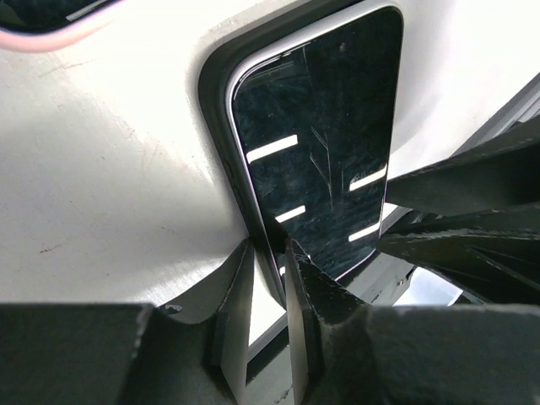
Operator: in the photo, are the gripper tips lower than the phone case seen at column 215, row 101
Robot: Yes
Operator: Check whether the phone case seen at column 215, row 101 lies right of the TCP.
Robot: No
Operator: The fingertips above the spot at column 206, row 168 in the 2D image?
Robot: No
